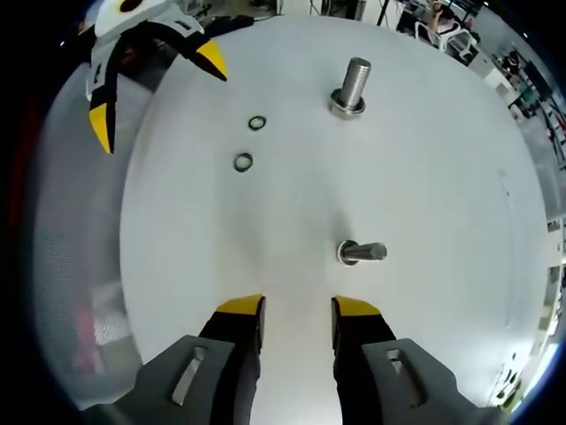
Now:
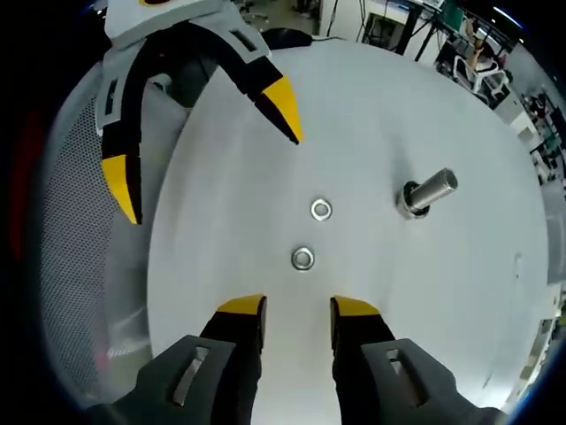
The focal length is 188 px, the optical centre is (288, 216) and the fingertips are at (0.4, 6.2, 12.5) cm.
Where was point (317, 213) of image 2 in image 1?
[254, 125]
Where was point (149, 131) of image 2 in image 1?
[122, 109]
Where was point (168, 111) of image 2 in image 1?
[137, 93]
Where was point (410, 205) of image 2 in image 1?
[345, 106]
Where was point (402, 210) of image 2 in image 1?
[337, 111]
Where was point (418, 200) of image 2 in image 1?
[348, 97]
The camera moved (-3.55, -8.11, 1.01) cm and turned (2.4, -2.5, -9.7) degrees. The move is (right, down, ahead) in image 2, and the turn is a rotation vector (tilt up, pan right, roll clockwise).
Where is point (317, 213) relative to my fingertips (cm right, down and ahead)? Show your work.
Same point in image 1: (254, 125)
Lens distortion: too large to triangulate
Depth ≈ 16.2 cm
Right of the camera = (x − centre x) × depth / focal length = (317 − 288) × 16.2 / 188 = 2.5 cm
Down from the camera = (y − centre y) × depth / focal length = (213 − 216) × 16.2 / 188 = -0.3 cm
From the fingertips = (right, down, depth) − fingertips = (2.5, -0.3, 16.2) − (0.4, 6.2, 12.5) = (2.1, -6.5, 3.7) cm
Would the fingertips close on that exact spot? no
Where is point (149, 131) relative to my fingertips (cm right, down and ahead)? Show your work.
Same point in image 1: (122, 109)
Lens distortion: too large to triangulate
Depth ≈ 16.1 cm
Right of the camera ≈ -16.4 cm
Down from the camera ≈ -10.0 cm
From the fingertips = (right, down, depth) − fingertips = (-16.4, -10.0, 16.1) − (0.4, 6.2, 12.5) = (-16.8, -16.2, 3.6) cm
Would the fingertips close on that exact spot? no
